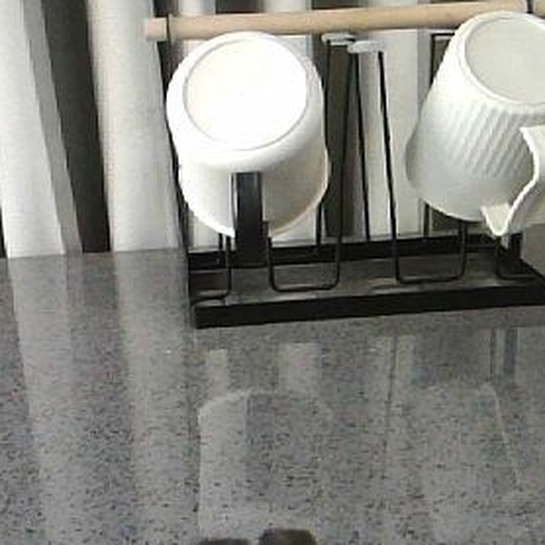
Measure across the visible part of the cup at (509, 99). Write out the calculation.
True size ≈ 11.9 cm
Endpoints: (459, 219), (542, 22)
Size in the image = √((542 − 459)² + (219 − 22)²) = 214 px
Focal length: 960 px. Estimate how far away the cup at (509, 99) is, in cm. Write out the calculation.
Distance = focal length × true size / size in the image = 960 × 11.9 / 214 = 53.4 cm
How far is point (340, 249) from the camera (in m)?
0.668
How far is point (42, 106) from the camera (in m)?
0.715
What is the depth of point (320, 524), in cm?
37.7
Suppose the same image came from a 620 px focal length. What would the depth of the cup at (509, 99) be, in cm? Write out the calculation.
Distance = focal length × true size / size in the image = 620 × 11.9 / 214 = 34.5 cm
